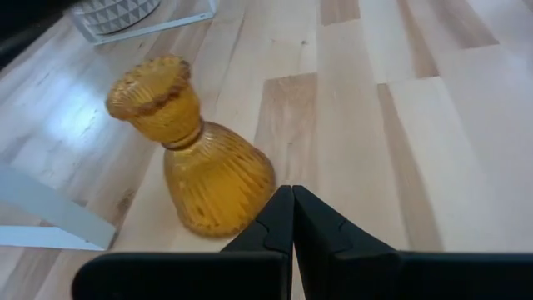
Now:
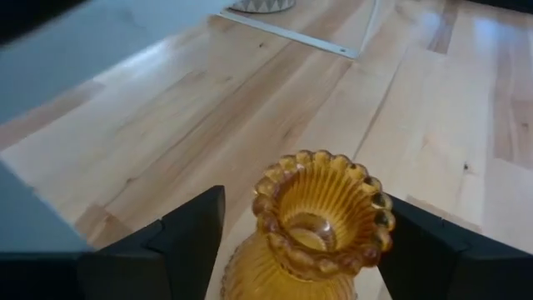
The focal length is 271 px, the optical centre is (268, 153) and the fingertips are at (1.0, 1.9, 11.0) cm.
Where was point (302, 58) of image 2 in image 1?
[174, 38]
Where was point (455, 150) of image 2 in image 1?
[294, 37]
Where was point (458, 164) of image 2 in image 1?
[297, 43]
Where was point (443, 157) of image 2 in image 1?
[286, 45]
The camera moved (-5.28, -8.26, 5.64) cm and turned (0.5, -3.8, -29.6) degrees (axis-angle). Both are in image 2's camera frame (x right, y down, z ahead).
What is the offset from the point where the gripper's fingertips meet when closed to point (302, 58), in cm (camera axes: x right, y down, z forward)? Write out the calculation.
In image 1: (174, 38)
Lens distortion: small
Corrected for the turn = (174, 38) rotated by (-0.5, 3.8, 29.6) degrees = (260, 16)
Parallax in x = 260 - 302 = -42 px
Pixels from centre = 260 - 268 = -8 px
Depth = (focal length × move right - pixels from centre × move ahead) / parallax = (271 × (-5.28) - (-8) × 5.64) / (-42) = (-1430.88 - (-45.12)) / (-42) = -1385.76 / (-42) = 33.0 cm
Right of the camera = (x - centre x) × depth / focal length = (302 - 268) × 33.0 / 271 = 4.1 cm
Down from the camera = (y - centre y) × depth / focal length = (58 - 153) × 33.0 / 271 = -11.6 cm
Offset = (right, down, depth) - fingertips = (4.1, -11.6, 33.0) - (1.0, 1.9, 11.0) = (3.1, -13.5, 22.0) cm
Is that point where the fingertips would close? no
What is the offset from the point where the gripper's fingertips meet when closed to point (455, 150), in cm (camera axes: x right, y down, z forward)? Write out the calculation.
In image 1: (294, 37)
Lens distortion: small
Corrected for the turn = (294, 37) rotated by (-0.5, 3.8, 29.6) degrees = (366, 71)
Parallax in x = 366 - 455 = -89 px
Pixels from centre = 366 - 268 = 98 px
Depth = (focal length × move right - pixels from centre × move ahead) / parallax = (271 × (-5.28) - 98 × 5.64) / (-89) = (-1430.88 - 552.72) / (-89) = -1983.6 / (-89) = 22.3 cm
Right of the camera ≈ 15.6 cm
Down from the camera ≈ -0.3 cm
Offset = (right, down, depth) - fingertips = (15.6, -0.3, 22.3) - (1.0, 1.9, 11.0) = (14.6, -2.2, 11.3) cm
Is that point where the fingertips would close? no
